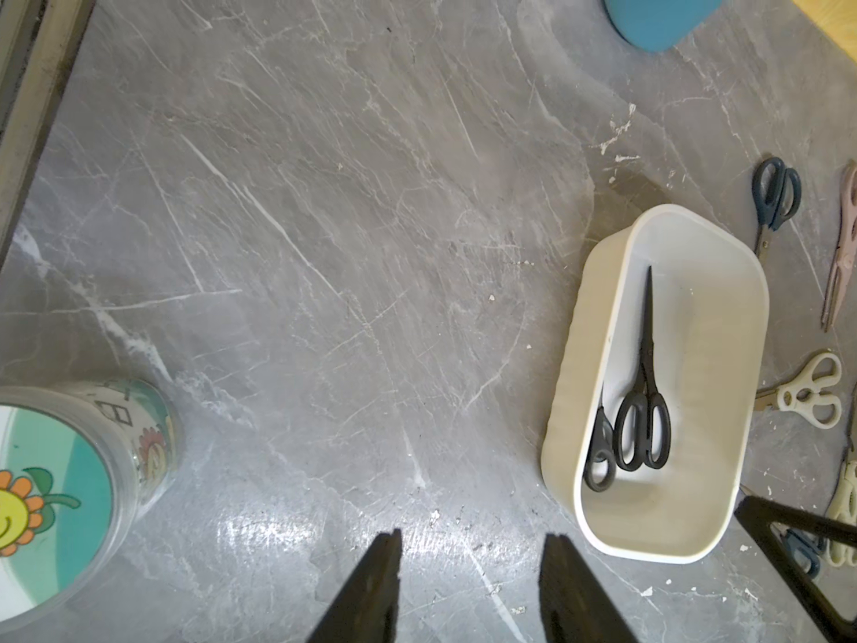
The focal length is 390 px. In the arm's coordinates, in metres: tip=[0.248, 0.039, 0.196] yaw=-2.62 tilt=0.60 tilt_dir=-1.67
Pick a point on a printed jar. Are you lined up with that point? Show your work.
Printed jar: pixel (9, 499)
Spot straight below the gripper: (367, 416)
Error right in the picture ≈ -0.137 m
Error up in the picture ≈ -0.004 m
Picture right, in the arm's axes = (cos(yaw), sin(yaw)) = (cos(-2.62), sin(-2.62)) = (-0.867, -0.498)
Picture up, in the arm's axes = (-sin(yaw), cos(yaw)) = (0.498, -0.867)
Move = error right × picture right + error up × picture up = -0.137 × (-0.867, -0.498) + (-0.004) × (0.498, -0.867) = (0.117, 0.072) m
New position = tip + move = (0.248, 0.039) + (0.117, 0.072) = (0.365, 0.111) m
Distance to move = √(0.117² + 0.072²) = 0.137 m
Lined up (within 0.02 m)? 0.137 ≥ 0.02, so no
